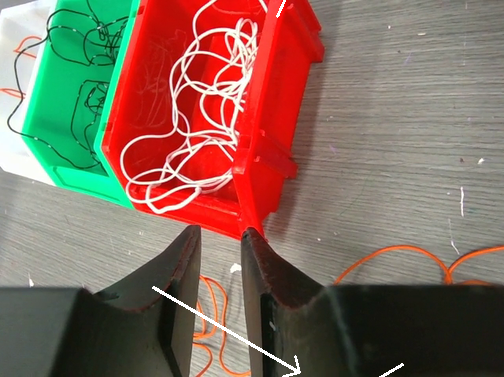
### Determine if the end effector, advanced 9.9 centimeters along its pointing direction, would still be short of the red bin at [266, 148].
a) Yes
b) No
b) No

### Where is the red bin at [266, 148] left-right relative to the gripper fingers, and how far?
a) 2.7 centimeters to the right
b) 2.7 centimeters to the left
a) 2.7 centimeters to the right

